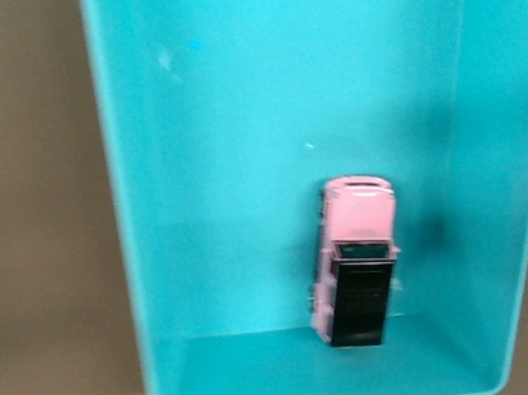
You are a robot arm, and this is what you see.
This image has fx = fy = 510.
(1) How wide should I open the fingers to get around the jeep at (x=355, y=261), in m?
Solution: About 0.059m across.
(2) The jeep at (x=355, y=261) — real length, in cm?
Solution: around 13.0cm
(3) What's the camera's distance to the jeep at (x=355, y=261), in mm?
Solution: 360mm or so.
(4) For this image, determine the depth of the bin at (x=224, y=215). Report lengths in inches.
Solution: Approximately 15.0in.
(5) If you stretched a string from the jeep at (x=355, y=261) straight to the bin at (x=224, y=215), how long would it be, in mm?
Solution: They're about 103mm apart.
